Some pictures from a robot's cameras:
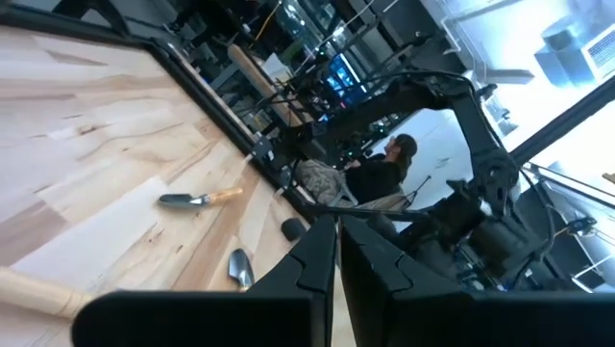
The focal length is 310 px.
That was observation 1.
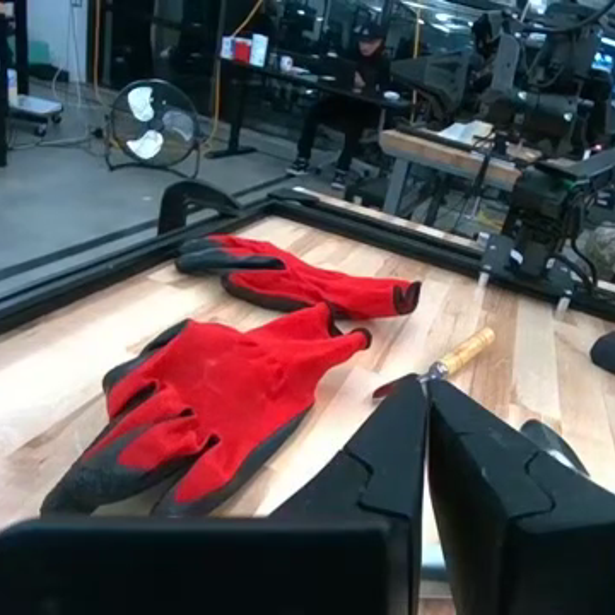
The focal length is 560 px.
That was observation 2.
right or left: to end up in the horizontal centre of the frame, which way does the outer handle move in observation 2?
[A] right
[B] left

B

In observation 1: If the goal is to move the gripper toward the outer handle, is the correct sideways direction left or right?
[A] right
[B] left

B

